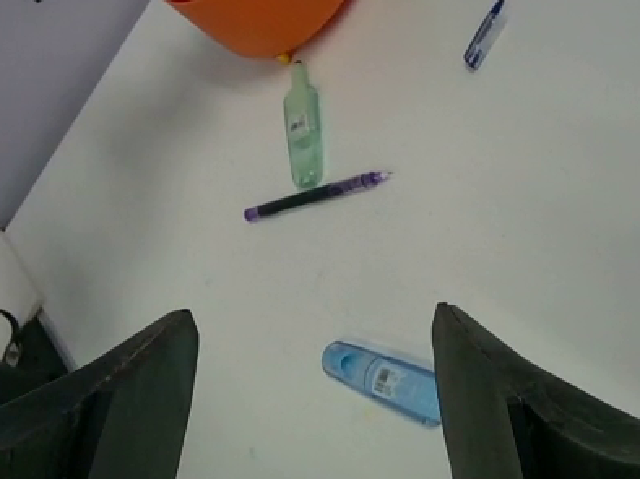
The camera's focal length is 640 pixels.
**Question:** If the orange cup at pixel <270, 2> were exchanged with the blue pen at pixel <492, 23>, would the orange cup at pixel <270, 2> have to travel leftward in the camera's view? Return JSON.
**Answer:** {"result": "no"}

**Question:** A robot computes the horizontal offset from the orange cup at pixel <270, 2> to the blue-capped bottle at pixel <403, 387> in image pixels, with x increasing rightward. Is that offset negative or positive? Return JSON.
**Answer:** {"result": "positive"}

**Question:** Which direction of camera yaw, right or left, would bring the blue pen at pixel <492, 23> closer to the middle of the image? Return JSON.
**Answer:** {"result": "right"}

